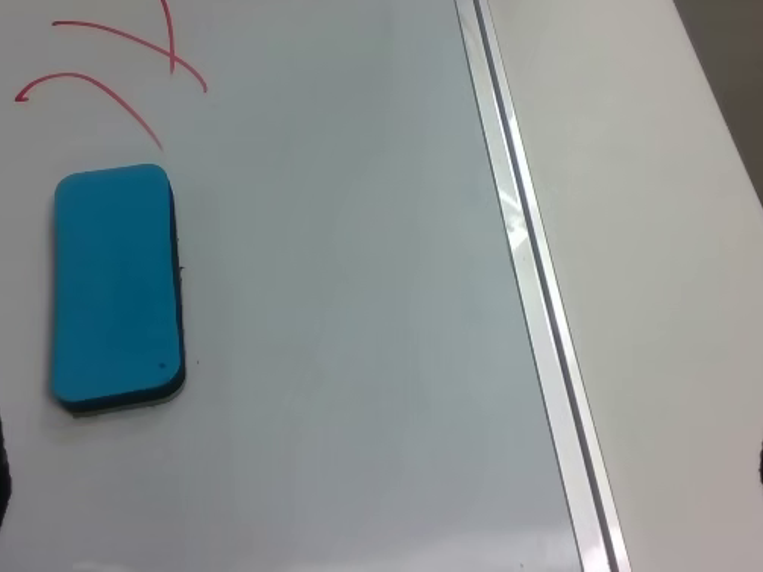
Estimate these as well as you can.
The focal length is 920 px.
Starting at the middle of the photo, does the path to the eraser head towards or away from the right border?
away from

Stitching this image onto the left end of a panorama, would the notes sit nearer the stitch line than the far edge?
no

A scanner reads this picture one horizontal line at a time, beginning with the bottom line. Which of the notes or the eraser does it reach first?
the eraser

If the eraser is the target, is a leftward correction in the camera view the wrong move?
no

